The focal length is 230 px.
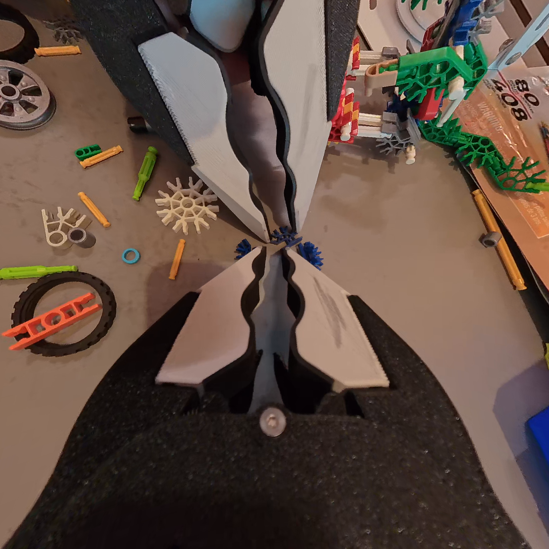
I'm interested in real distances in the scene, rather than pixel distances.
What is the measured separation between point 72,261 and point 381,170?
22.2 cm

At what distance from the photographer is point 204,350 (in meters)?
0.072

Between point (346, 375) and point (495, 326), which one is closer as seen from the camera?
point (346, 375)

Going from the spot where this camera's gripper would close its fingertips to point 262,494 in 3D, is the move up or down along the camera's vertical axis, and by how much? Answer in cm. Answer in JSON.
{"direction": "down", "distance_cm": 5.4}

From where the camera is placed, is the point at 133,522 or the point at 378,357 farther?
the point at 378,357

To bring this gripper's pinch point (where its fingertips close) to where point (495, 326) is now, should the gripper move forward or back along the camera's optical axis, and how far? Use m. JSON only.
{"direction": "forward", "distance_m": 0.021}

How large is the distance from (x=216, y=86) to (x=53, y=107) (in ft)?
0.444

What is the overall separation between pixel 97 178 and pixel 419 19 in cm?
31.1

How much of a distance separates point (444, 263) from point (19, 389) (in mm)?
275

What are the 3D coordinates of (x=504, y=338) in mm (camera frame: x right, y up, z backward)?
(172, -48, -172)

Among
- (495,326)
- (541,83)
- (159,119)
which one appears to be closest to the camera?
(159,119)

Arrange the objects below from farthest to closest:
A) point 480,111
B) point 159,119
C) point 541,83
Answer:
point 541,83 → point 480,111 → point 159,119

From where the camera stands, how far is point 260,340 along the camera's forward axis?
14.2cm

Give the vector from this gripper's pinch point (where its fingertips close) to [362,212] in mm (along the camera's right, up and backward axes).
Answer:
(66, 32, -21)

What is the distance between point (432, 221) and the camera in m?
0.183

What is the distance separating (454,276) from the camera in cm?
17.6

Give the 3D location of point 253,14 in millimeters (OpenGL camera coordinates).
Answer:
(-9, 107, -94)

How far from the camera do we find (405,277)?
16.9 cm

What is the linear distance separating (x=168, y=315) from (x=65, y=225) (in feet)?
0.339

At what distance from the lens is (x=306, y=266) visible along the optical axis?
0.375ft

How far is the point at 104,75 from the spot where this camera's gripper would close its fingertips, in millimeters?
171

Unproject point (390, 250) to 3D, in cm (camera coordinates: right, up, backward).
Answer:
(8.6, 1.8, -17.1)

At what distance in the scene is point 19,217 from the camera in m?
0.132

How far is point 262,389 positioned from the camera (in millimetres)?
137

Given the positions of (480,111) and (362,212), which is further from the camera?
(480,111)

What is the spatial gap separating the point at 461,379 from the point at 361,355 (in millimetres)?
144

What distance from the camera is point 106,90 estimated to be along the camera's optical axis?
15.7cm
